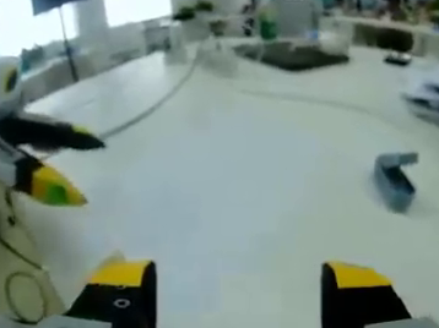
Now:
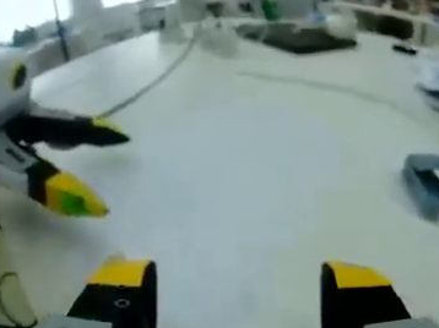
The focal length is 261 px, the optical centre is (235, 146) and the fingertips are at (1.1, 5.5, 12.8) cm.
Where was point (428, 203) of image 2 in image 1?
[396, 197]
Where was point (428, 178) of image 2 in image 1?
[396, 174]
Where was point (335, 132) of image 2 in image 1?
[318, 140]
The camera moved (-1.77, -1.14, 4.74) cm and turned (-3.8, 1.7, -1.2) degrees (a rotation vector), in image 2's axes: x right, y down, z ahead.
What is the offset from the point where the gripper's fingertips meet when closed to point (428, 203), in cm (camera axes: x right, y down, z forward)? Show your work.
In image 1: (396, 197)
Lens distortion: too large to triangulate
Estimated depth ~ 17.7 cm
Right of the camera ~ 16.8 cm
Down from the camera ~ 5.0 cm
Offset = (right, down, depth) - fingertips = (16.8, 5.0, 17.7) - (1.1, 5.5, 12.8) = (15.7, -0.5, 4.9) cm
Between the fingers? no
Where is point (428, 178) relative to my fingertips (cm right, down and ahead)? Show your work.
In image 1: (396, 174)
Lens distortion: too large to triangulate
Estimated depth ~ 19.2 cm
Right of the camera ~ 17.9 cm
Down from the camera ~ 2.9 cm
Offset = (right, down, depth) - fingertips = (17.9, 2.9, 19.2) - (1.1, 5.5, 12.8) = (16.8, -2.6, 6.4) cm
Between the fingers? no
